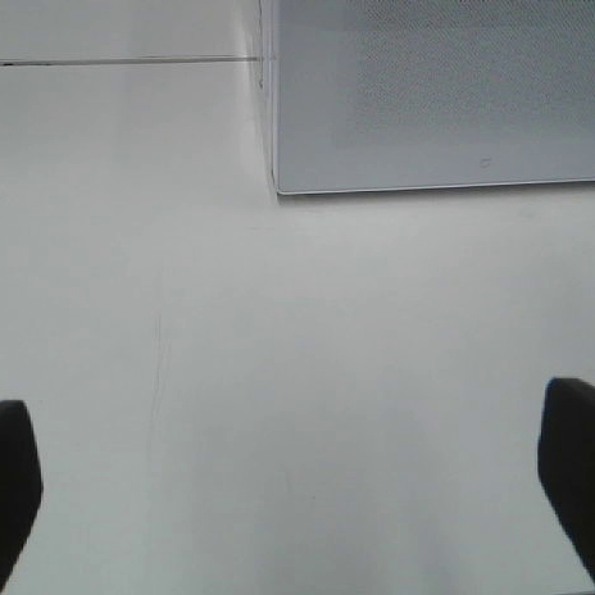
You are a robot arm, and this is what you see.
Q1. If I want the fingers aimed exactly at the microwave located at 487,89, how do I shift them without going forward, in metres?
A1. Relative to where the gripper currently aims, the microwave located at 487,89 lies 0.155 meters to the right and 0.036 meters up.

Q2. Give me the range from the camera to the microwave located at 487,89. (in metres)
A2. From the lens, the microwave located at 487,89 is about 0.485 meters away.

